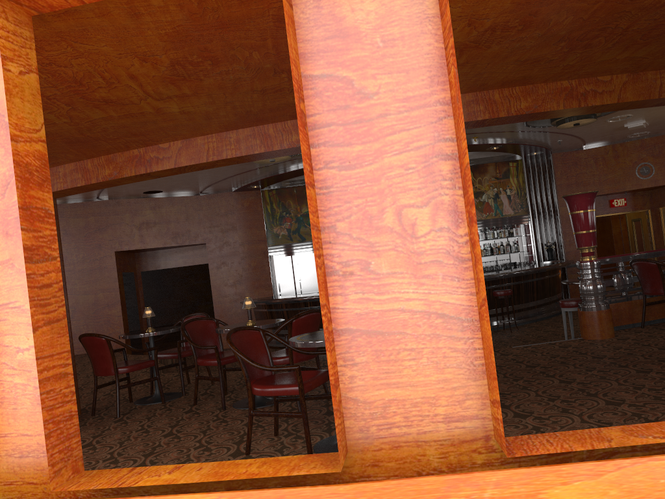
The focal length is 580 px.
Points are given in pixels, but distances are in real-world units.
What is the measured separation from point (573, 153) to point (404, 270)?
13298mm

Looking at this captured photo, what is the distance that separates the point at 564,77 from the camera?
3979 mm

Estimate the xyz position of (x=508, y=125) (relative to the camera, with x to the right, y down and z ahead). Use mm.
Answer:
(3059, -2285, 9990)

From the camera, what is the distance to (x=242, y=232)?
1327 cm

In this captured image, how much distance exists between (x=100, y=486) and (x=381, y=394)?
832mm

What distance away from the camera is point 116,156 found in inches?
179

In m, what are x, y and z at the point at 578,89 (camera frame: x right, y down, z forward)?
(1.74, -1.18, 4.06)

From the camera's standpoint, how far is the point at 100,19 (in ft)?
7.60

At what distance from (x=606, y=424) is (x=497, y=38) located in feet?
7.71

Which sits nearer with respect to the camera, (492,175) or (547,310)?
(547,310)

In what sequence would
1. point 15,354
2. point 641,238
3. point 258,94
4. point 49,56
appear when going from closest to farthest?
point 15,354, point 49,56, point 258,94, point 641,238

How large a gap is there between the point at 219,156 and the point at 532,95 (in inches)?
90.4

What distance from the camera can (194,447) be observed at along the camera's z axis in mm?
4075

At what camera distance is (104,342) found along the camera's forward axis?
538 cm

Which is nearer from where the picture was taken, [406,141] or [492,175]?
[406,141]

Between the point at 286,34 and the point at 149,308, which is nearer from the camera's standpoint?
the point at 286,34

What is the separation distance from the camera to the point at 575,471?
1397 mm

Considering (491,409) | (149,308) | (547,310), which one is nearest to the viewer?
(491,409)

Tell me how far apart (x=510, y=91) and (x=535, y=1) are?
4.70ft

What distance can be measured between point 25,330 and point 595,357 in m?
5.02

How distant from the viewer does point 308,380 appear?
12.1 ft

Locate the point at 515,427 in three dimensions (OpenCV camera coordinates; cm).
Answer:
(115, 107, 364)

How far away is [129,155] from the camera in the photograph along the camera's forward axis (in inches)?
178
